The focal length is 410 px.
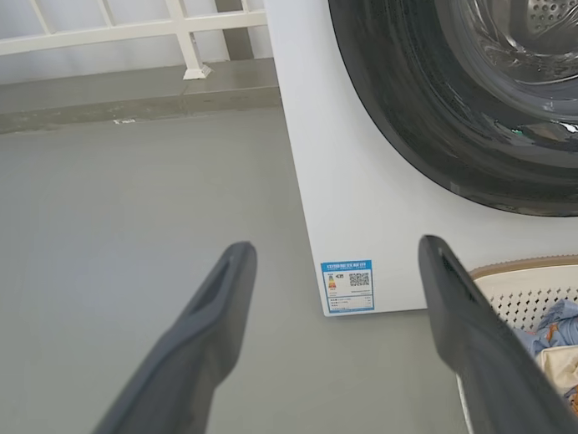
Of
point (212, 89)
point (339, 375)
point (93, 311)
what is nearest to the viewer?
point (339, 375)

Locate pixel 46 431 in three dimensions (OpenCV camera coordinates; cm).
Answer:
(-28.8, 25.6, 55.0)

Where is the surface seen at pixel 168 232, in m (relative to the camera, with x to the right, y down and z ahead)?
(-0.213, 0.026, 0.781)

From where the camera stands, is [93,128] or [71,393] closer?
[71,393]

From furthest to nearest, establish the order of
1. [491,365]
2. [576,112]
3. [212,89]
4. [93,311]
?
[212,89]
[93,311]
[576,112]
[491,365]

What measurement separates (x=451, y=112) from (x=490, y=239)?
7.57 inches

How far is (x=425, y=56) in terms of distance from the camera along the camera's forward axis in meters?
0.315

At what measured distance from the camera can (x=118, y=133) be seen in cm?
109.5

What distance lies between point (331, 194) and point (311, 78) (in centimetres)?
12.8

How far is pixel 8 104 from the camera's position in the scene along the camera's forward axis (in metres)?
1.116

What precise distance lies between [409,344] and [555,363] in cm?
17.5

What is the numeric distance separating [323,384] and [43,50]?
3.702 ft

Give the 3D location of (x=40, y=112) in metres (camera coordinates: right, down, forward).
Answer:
(-0.613, -0.261, 1.080)

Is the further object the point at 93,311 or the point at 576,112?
the point at 93,311

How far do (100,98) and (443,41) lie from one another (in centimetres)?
96.9

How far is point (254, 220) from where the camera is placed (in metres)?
0.766

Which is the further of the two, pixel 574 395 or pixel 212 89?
pixel 212 89

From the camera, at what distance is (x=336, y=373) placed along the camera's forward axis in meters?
0.534

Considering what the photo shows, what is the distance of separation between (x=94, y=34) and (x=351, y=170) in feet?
3.095

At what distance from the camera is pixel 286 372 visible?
547 mm

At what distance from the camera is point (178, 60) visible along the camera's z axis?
113.9 cm

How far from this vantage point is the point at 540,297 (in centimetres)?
46.7

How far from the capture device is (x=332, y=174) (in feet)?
1.344
